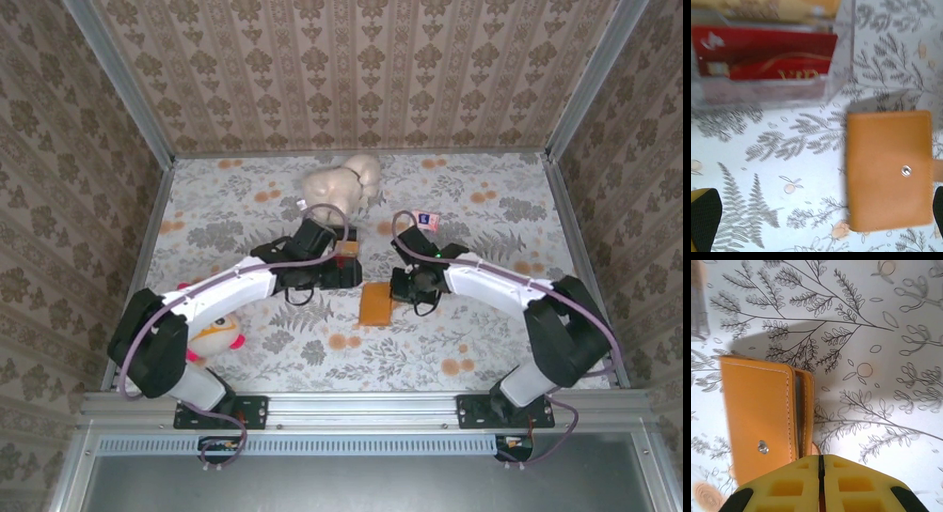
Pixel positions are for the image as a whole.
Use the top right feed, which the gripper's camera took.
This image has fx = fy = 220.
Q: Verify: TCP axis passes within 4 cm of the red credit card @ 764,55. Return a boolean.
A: false
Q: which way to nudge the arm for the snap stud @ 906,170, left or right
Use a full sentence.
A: In the photo, the snap stud @ 906,170 is found to the right of the gripper.
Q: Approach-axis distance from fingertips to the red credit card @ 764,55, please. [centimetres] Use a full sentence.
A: Measured along the approach axis, the fingertips are short of the red credit card @ 764,55 by 6.9 cm.
